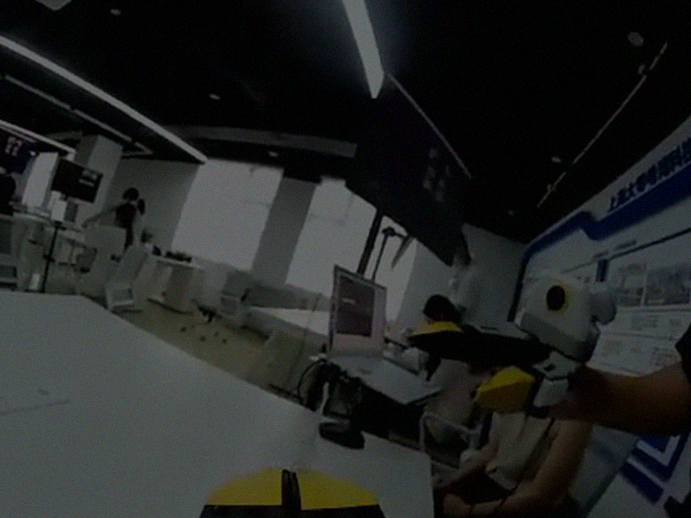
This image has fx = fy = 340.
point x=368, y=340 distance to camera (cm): 101.5
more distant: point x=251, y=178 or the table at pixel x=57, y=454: point x=251, y=178
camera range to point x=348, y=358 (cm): 90.8
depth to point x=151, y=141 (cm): 528.8
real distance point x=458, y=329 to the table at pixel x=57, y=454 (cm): 44.8
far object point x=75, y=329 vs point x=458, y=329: point x=75, y=329
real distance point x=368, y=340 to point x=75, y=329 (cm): 82.3
